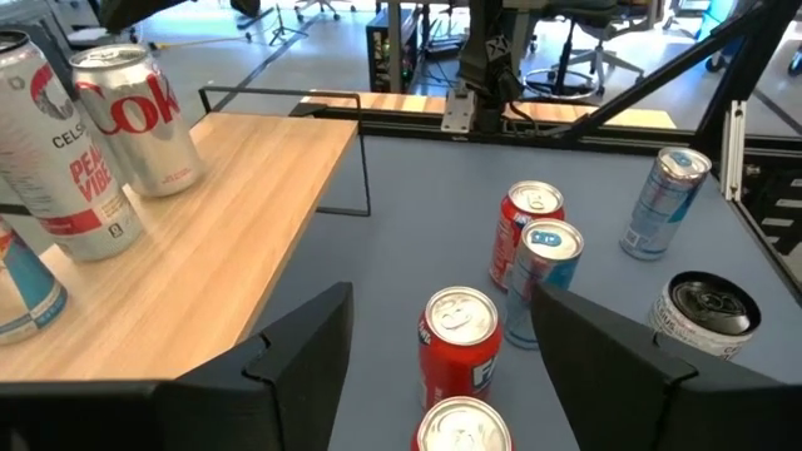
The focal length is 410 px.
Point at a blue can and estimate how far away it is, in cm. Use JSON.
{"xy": [31, 290], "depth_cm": 25.4}
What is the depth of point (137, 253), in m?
0.323
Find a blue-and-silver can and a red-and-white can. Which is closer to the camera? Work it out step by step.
Blue-and-silver can: pixel (681, 168), depth: about 44.4 cm
Red-and-white can: pixel (118, 77), depth: about 30.4 cm
Compare the depths: 30.4 < 44.4
Closer: red-and-white can
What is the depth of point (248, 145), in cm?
45.5
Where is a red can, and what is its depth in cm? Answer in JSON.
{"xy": [533, 199], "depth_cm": 41.7}
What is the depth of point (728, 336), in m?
0.261
